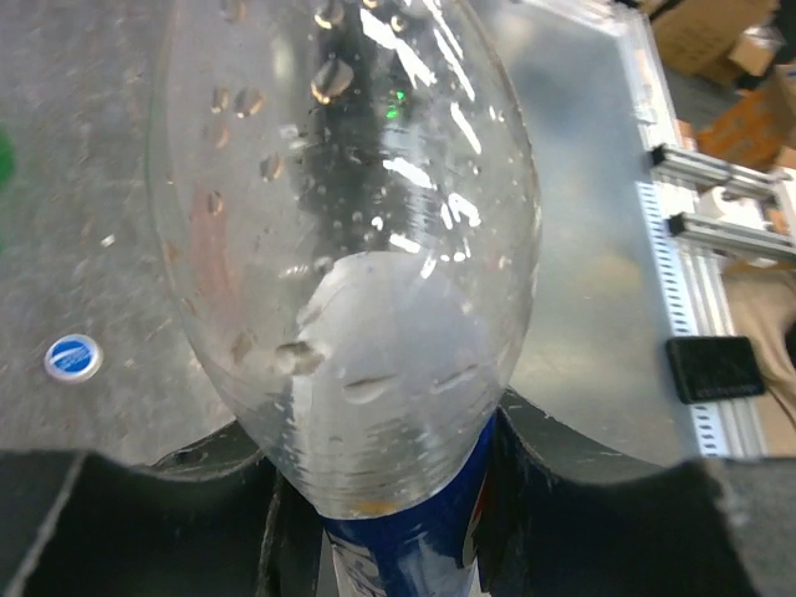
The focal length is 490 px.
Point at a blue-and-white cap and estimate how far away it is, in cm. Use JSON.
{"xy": [72, 360], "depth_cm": 32.7}
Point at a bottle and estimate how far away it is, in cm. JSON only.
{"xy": [341, 173], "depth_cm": 6.7}
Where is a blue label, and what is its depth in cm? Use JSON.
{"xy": [416, 552], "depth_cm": 9.2}
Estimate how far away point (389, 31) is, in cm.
6.7
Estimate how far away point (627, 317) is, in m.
0.584
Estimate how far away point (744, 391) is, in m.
0.609
